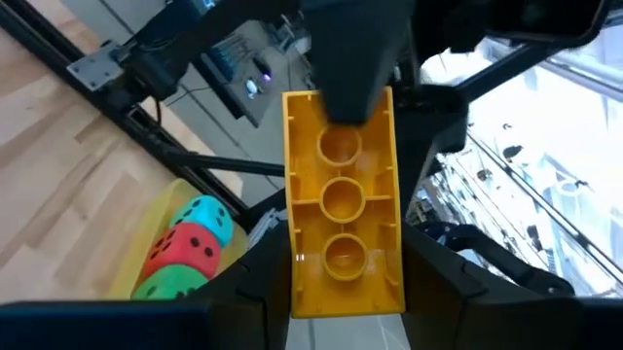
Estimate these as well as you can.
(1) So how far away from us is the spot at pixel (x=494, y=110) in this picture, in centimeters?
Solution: 460.4 centimeters
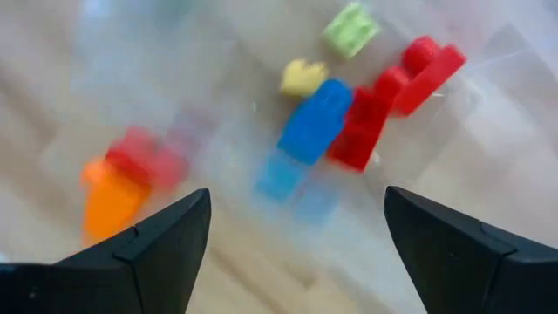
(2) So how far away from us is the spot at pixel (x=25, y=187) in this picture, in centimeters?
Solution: 27.7 centimeters
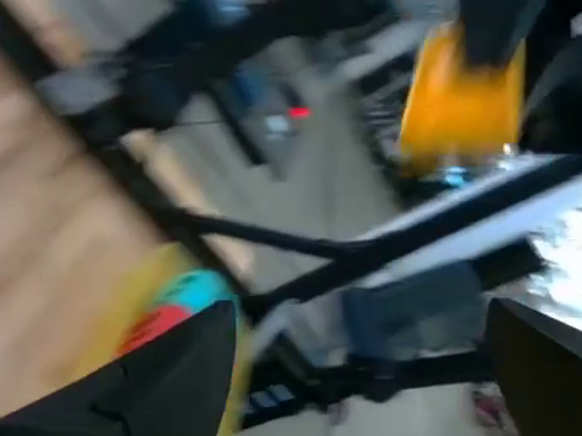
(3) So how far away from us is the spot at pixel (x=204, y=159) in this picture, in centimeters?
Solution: 283.4 centimeters
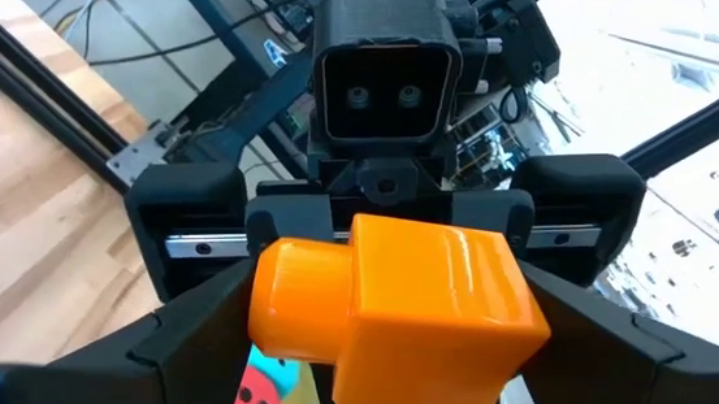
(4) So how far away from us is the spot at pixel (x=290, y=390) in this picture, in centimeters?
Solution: 51.8 centimeters
